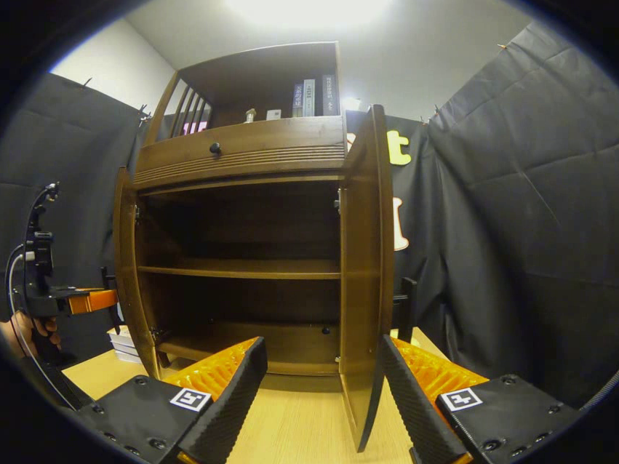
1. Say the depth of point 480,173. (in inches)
Around 30.1 in
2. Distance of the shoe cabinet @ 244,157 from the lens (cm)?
Around 47.7 cm
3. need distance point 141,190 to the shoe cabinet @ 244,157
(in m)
Around 0.308 m
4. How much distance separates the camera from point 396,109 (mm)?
Around 1339 mm
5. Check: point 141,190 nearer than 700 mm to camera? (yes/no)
Yes
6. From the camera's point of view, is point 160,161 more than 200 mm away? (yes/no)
Yes
